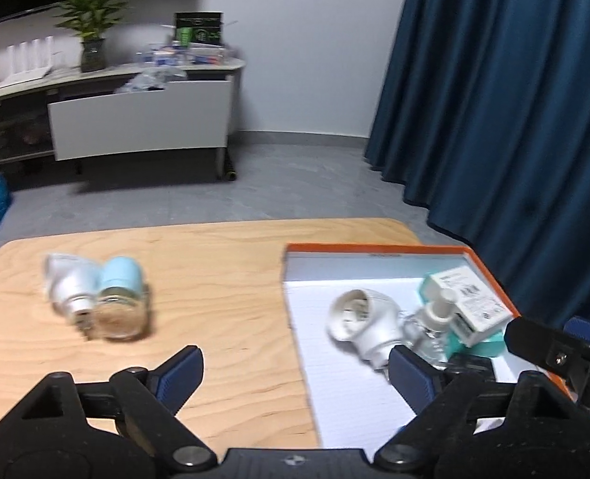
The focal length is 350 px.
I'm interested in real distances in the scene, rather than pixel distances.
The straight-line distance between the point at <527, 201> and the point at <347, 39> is 1.018 m.
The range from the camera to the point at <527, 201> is 0.861 m.
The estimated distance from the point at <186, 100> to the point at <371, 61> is 0.924 m.
